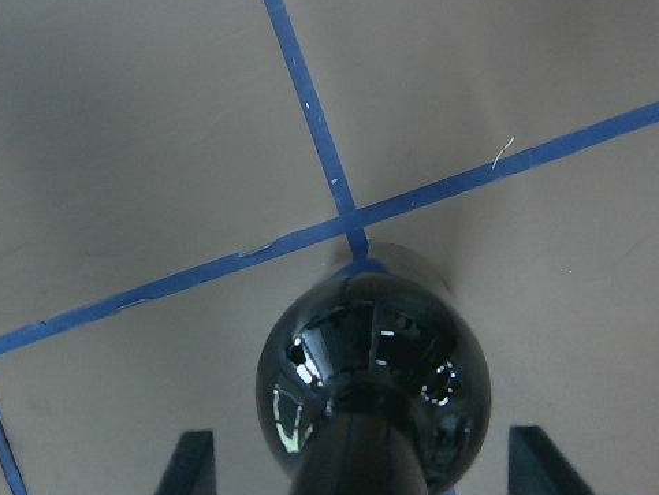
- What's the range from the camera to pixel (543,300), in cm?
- 33.6 cm
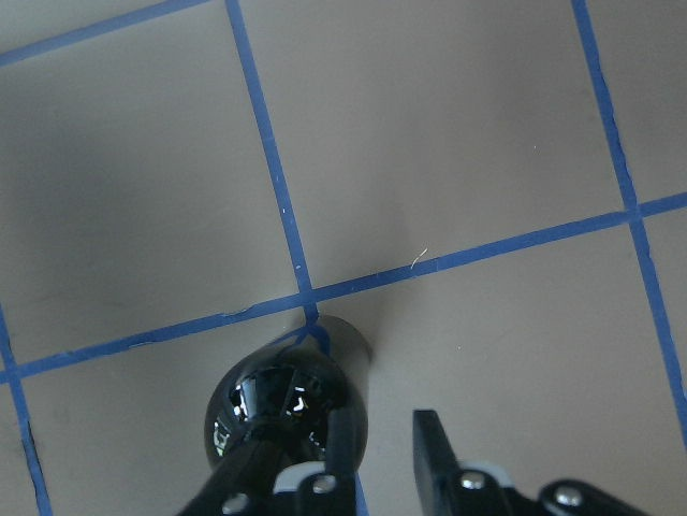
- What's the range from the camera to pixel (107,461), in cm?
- 38.1 cm
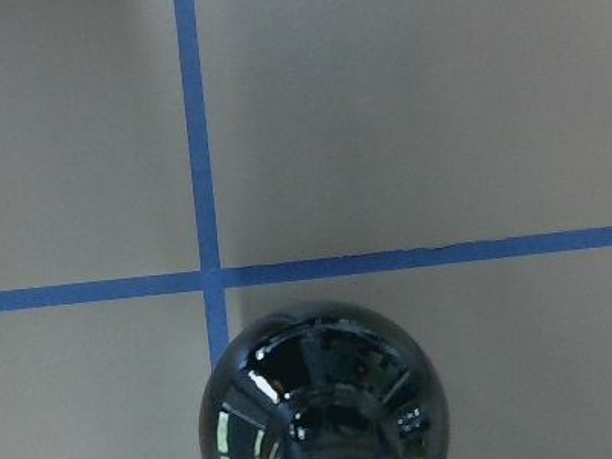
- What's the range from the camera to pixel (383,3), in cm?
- 36.4 cm
